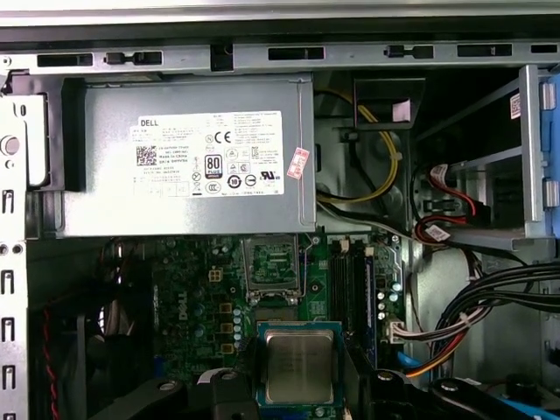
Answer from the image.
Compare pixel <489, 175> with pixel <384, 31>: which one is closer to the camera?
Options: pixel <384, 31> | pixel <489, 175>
pixel <384, 31>
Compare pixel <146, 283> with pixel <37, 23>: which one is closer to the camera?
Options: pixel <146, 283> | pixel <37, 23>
pixel <37, 23>
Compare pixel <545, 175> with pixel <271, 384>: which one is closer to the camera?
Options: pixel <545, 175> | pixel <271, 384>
pixel <271, 384>
